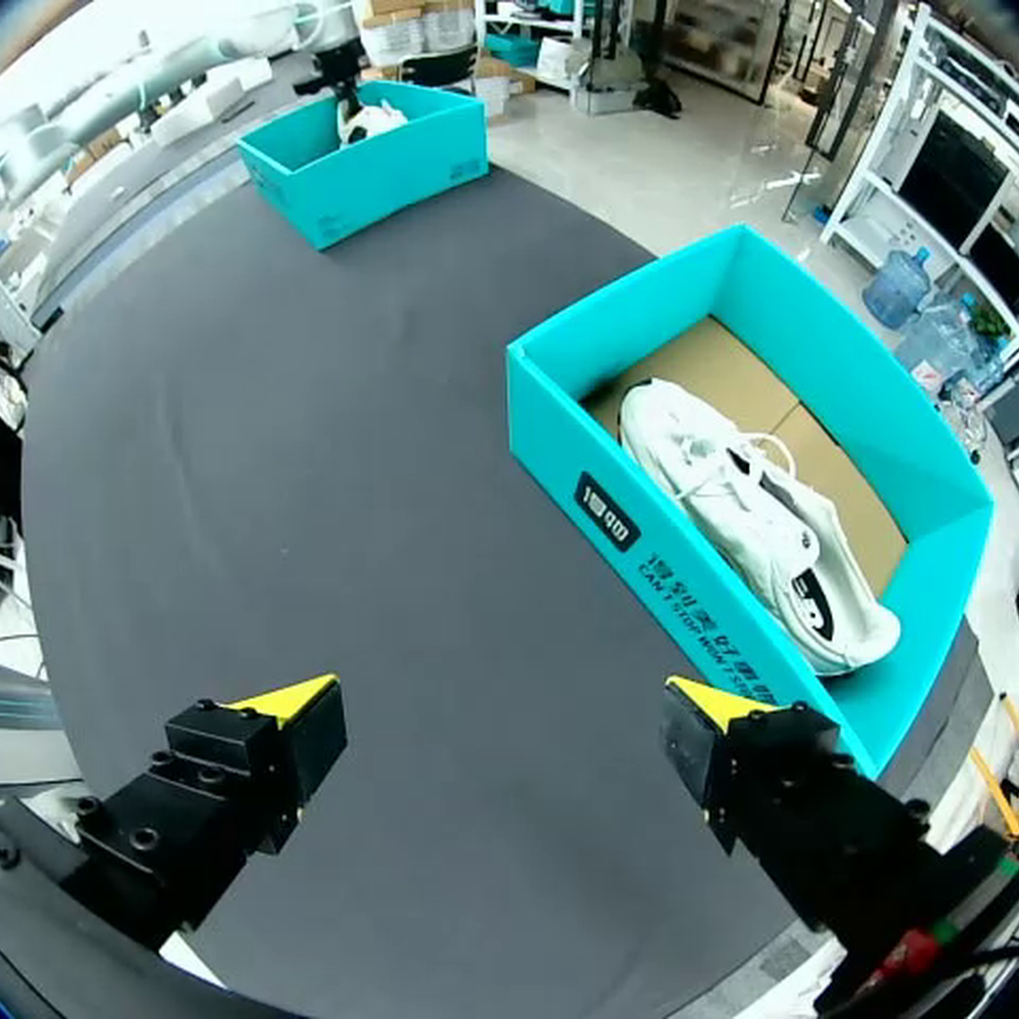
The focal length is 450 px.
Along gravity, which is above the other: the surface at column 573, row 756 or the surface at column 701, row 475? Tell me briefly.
It's the surface at column 701, row 475.
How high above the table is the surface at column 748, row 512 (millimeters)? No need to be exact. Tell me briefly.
Its height is 95 mm.
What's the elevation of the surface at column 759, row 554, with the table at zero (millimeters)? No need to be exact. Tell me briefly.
Its height is 91 mm.
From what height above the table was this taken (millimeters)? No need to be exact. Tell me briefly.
It's 356 mm up.
